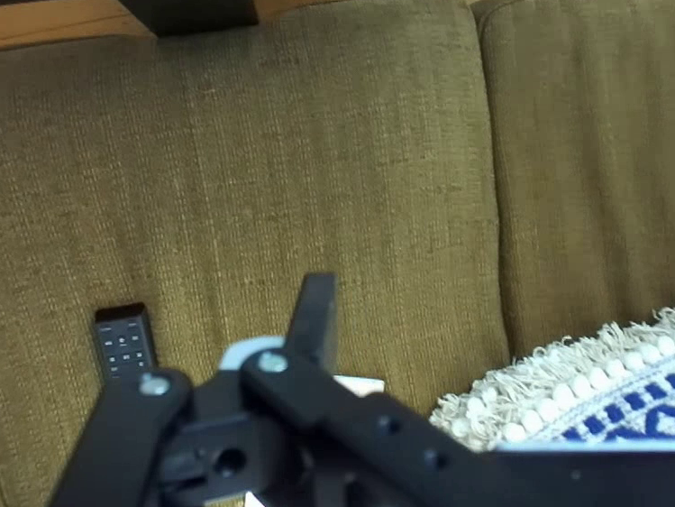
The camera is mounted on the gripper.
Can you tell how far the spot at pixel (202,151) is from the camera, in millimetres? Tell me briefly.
619 millimetres or so.
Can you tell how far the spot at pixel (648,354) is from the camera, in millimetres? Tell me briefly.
621 millimetres or so.
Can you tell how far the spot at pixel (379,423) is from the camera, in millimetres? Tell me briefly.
92 millimetres or so.
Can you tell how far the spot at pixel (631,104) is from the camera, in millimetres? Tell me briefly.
657 millimetres or so.
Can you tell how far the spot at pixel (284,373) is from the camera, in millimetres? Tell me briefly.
113 millimetres or so.
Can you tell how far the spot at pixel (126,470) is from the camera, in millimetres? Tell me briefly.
92 millimetres or so.
